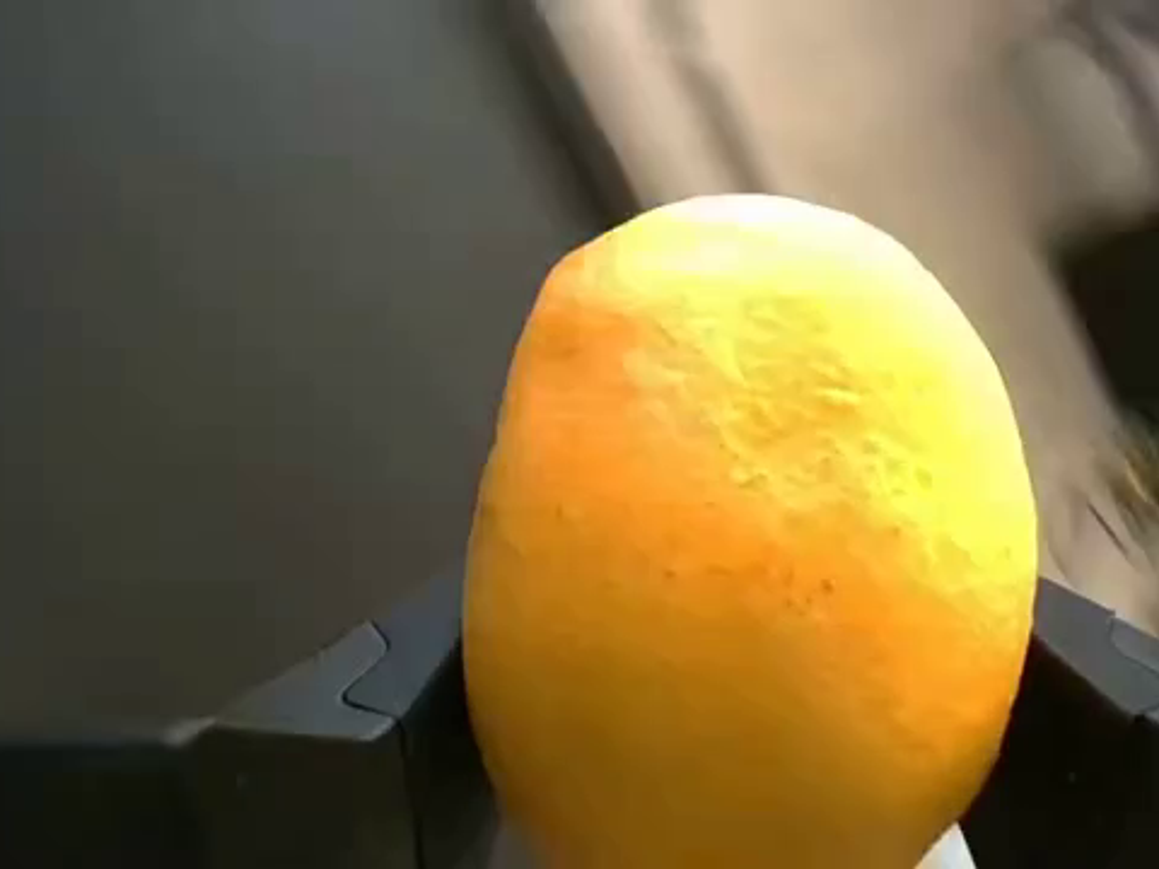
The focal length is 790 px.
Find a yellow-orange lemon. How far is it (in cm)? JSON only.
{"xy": [749, 532], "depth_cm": 6.0}
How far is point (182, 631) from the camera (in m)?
0.222
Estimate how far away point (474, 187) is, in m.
0.311
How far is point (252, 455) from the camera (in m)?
0.243
